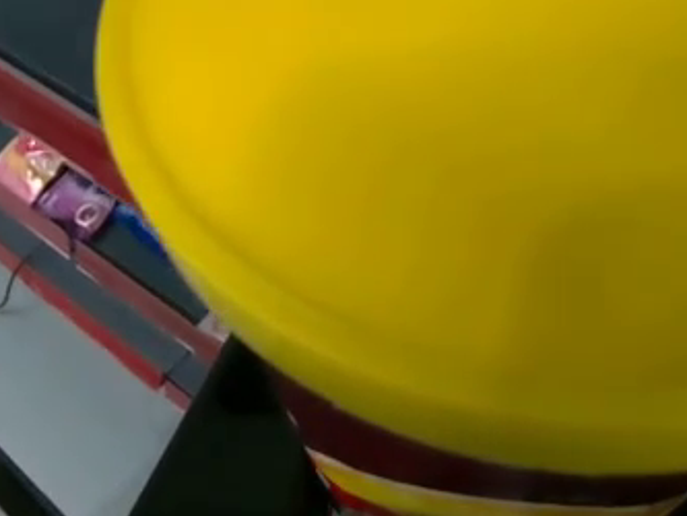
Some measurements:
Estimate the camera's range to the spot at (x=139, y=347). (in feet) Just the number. 4.1
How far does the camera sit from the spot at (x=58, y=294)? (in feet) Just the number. 4.4
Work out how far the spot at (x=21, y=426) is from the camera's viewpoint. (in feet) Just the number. 4.3
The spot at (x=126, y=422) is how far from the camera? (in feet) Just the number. 4.2
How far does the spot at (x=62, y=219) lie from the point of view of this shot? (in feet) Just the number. 3.0
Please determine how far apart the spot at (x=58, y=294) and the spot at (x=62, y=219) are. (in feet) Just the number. 1.6
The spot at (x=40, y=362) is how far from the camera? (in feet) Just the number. 4.5
